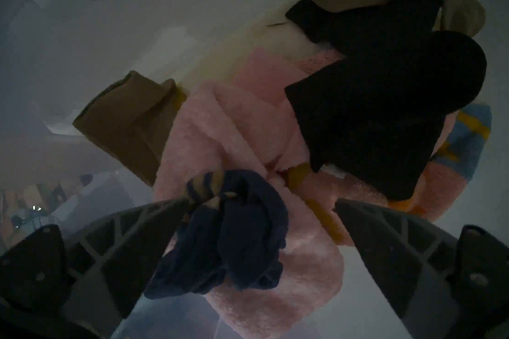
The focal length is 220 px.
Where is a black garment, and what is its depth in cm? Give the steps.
Location: (371, 111)
Endpoints: (286, 94), (474, 97)
Apparent size = √((474 − 286)² + (97 − 94)²) = 188 px
Actual size ≈ 12.5 cm
Depth = focal length × actual size ÷ apparent size = 220 × 12.5 ÷ 188 = 14.6 cm
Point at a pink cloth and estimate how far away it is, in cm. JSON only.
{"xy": [228, 127], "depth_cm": 15.2}
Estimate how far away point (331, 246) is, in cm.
18.0
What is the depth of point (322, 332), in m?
0.244
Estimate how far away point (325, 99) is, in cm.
15.4
